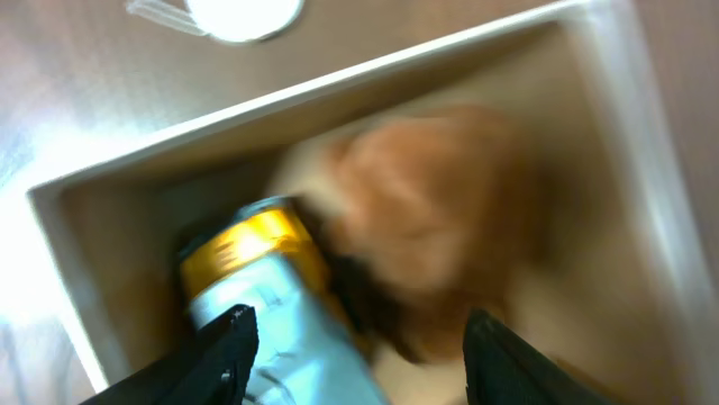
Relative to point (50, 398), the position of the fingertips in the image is higher.
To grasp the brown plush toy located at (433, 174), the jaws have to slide right.
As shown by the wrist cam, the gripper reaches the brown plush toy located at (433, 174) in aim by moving up.
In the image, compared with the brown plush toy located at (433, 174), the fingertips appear lower.
